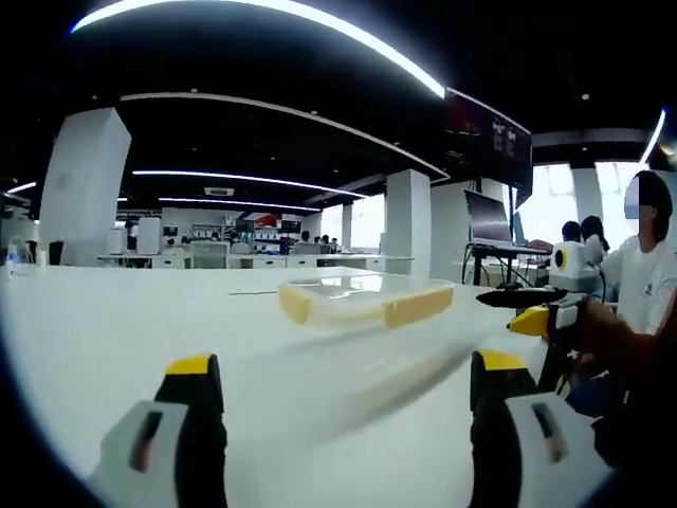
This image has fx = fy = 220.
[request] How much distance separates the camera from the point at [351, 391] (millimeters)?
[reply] The point at [351, 391] sits 164 mm from the camera.
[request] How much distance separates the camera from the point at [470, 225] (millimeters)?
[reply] The point at [470, 225] sits 809 mm from the camera.
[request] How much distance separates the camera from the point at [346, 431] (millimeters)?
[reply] The point at [346, 431] sits 114 mm from the camera.
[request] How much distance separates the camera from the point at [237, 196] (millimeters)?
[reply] The point at [237, 196] sits 5429 mm from the camera.
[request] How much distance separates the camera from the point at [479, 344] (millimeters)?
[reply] The point at [479, 344] sits 236 mm from the camera.
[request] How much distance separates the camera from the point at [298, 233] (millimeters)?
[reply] The point at [298, 233] sits 5628 mm from the camera.
